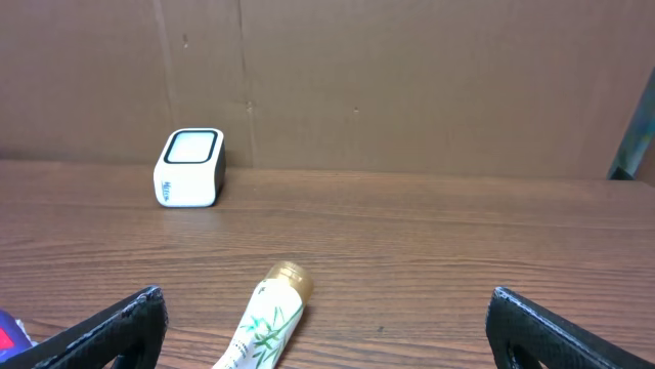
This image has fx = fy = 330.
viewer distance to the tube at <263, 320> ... 25.8 centimeters
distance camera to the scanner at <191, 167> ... 49.5 centimeters
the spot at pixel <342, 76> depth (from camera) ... 57.5 centimeters
